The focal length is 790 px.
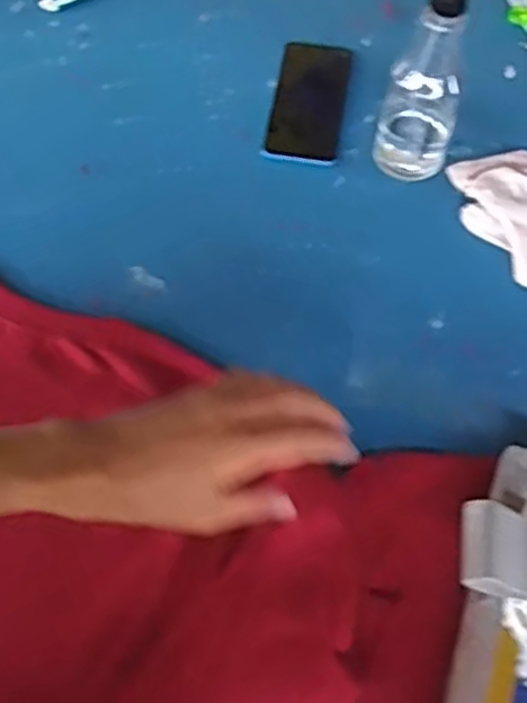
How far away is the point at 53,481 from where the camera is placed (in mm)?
468

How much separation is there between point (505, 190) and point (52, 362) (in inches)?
17.22

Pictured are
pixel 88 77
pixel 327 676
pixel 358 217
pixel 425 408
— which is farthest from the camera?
pixel 88 77

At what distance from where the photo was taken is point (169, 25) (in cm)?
88.5

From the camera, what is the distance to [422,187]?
770 mm

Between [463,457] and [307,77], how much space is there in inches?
32.07

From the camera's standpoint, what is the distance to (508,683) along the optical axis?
548mm

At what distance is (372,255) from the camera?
725 mm

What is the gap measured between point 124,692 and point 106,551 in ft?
0.297

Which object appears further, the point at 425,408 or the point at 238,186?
the point at 238,186

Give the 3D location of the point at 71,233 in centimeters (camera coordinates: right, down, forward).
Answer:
(-17.6, -10.8, 72.5)

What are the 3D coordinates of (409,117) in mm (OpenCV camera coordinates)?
(141, -226, 749)

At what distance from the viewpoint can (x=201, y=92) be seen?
0.823 meters

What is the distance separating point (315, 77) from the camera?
124.5 centimetres

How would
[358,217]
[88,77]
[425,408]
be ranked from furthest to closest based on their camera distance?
[88,77], [358,217], [425,408]

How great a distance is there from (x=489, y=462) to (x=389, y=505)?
0.101m

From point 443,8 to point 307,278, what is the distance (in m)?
0.252

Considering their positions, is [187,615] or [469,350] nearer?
[187,615]

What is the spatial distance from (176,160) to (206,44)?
0.180 metres

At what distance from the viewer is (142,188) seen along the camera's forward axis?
2.494ft

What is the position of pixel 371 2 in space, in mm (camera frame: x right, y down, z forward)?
(125, -404, 891)

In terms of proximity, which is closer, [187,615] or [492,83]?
[187,615]

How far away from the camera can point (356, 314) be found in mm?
697
